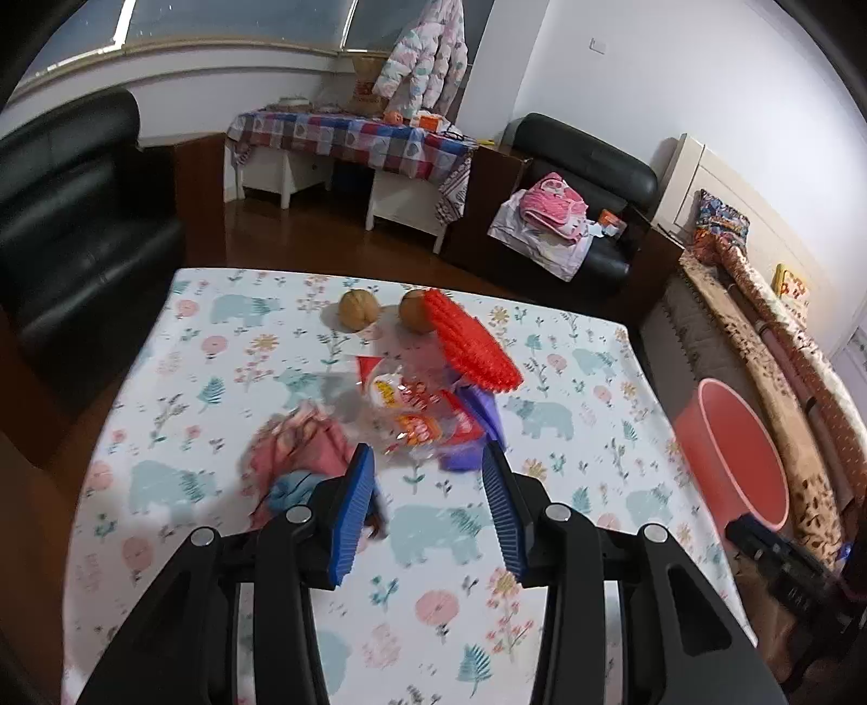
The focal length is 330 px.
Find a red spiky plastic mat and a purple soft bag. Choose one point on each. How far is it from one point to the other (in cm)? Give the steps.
Red spiky plastic mat: pixel (475, 347), depth ≈ 22.3 cm
Purple soft bag: pixel (489, 414), depth ≈ 21.4 cm
Offset in the image plane ≈ 4.5 cm
Depth offset = 22.3 − 21.4 = 0.9 cm
Total distance = √(offset in the image plane² + depth offset²) = √(4.5² + 0.9²) = 4.6 cm
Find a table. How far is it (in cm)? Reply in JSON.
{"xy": [179, 347], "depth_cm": 21.4}
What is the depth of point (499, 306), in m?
0.339
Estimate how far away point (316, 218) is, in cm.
151.7
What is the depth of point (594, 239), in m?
1.162
